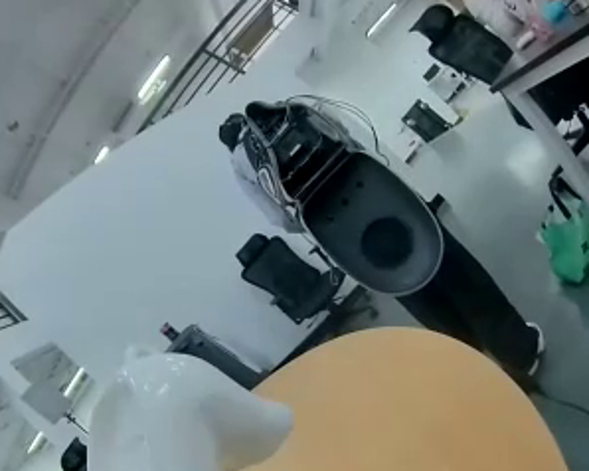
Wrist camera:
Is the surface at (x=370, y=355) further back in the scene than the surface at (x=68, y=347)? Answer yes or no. No
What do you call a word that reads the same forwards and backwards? A palindrome
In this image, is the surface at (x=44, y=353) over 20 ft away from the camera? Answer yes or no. No
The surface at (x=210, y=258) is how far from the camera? 7.9 ft
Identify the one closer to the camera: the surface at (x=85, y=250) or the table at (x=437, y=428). The table at (x=437, y=428)
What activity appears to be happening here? Someone seems to be holding or carrying a large, dark, shell-like piece of equipment, though the purpose isn't clear.
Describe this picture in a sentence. A tilted view of a bright, white-walled workspace shows a rounded tan surface and a glossy white part up close, with a large dark shell-like object, a person's dark-clothed legs, office chairs and a desk beyond.
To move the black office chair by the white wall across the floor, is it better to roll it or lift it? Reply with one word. Roll
